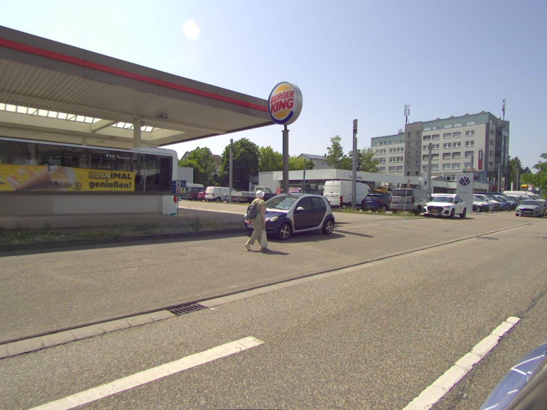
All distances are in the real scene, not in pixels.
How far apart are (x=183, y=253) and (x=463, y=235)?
12010 millimetres

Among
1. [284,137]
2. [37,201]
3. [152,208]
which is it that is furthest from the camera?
[284,137]

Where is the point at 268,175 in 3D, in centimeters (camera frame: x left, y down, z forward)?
(78, -419, 5070)

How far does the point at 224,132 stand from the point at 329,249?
13.3 metres

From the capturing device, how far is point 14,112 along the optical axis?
18.9 meters

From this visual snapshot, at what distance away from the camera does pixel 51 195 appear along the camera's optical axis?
10.8 m

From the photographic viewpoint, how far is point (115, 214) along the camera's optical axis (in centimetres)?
1221

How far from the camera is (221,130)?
2056cm

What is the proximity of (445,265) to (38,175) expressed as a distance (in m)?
10.9

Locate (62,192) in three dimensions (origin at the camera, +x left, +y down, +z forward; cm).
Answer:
(621, -36, 955)

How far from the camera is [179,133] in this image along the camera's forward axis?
71.9ft

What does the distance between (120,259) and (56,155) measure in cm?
594

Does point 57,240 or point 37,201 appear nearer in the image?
point 57,240

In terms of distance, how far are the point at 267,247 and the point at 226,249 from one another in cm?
128

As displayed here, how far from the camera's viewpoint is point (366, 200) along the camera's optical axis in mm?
28340

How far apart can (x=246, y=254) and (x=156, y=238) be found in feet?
10.0

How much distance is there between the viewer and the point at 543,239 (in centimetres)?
1389

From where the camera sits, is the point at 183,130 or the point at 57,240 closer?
the point at 57,240

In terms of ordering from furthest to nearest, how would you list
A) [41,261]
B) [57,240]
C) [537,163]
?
1. [537,163]
2. [57,240]
3. [41,261]

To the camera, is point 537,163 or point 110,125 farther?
point 537,163

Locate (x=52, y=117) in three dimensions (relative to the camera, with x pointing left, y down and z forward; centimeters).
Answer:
(1384, -528, 2024)

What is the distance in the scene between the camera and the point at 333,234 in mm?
12820

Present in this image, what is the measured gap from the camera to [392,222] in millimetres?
18942
